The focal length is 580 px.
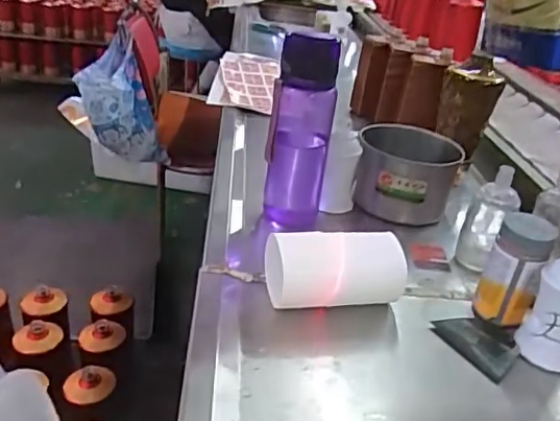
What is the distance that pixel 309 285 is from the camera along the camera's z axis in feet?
1.793

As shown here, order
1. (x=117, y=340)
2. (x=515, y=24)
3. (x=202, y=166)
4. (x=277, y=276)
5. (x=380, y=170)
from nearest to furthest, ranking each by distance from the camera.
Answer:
(x=515, y=24) < (x=277, y=276) < (x=380, y=170) < (x=117, y=340) < (x=202, y=166)

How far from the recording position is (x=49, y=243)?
1.702m

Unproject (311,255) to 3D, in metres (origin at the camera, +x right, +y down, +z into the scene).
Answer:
(0.030, 0.042, 0.550)

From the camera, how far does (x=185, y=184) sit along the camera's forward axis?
7.471 ft

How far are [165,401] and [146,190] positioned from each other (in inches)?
44.96

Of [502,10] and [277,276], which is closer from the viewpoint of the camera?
[502,10]

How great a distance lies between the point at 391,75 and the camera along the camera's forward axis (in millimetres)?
1080

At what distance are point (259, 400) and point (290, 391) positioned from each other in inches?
1.13

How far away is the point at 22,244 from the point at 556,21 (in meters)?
1.609

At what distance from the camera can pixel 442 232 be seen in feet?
2.644

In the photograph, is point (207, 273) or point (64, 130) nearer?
point (207, 273)

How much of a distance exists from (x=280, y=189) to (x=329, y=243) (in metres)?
0.194

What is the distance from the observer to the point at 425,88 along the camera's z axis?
1.016m

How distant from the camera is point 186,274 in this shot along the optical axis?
64.79 inches

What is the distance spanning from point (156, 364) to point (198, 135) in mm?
656

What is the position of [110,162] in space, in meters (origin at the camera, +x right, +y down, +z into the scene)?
(-0.686, -0.194, 2.354)

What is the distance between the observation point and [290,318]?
0.561 metres

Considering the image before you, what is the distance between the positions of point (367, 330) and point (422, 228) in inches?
9.03

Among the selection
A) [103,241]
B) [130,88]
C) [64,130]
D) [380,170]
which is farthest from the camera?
[64,130]

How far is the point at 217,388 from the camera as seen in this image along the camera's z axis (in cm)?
45.2

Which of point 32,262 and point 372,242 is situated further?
point 32,262

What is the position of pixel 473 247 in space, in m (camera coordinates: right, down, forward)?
(0.232, 0.044, 0.693)
